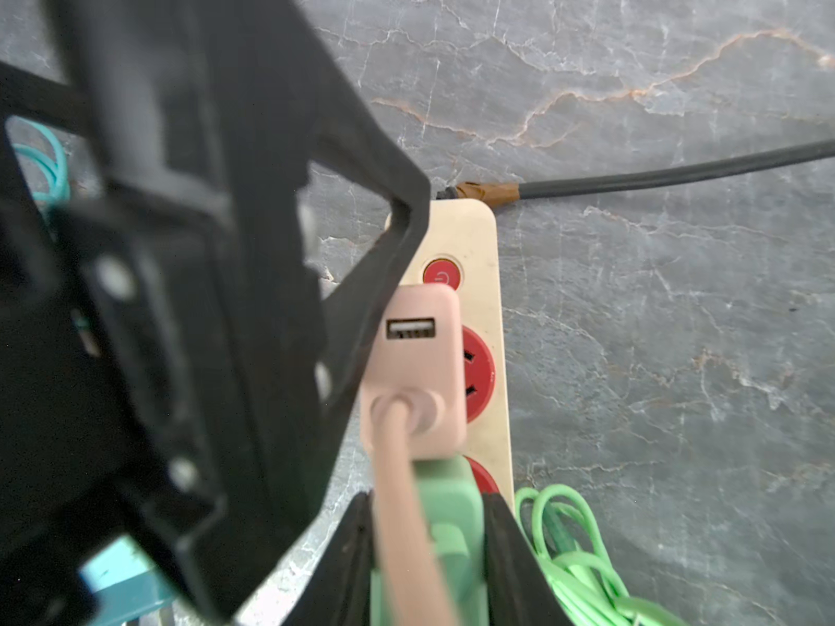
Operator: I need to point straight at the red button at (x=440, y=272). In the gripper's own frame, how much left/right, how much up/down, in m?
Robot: 0.004 right / 0.039 up
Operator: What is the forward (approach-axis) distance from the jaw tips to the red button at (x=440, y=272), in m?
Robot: 0.067
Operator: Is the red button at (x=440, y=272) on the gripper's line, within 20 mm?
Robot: No
